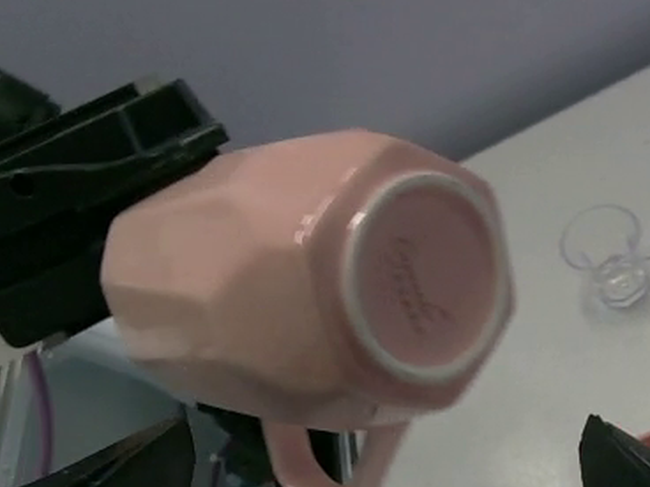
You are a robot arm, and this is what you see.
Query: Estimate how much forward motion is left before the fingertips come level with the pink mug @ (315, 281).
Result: 1.9 centimetres
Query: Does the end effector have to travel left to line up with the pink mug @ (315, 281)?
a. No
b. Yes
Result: b
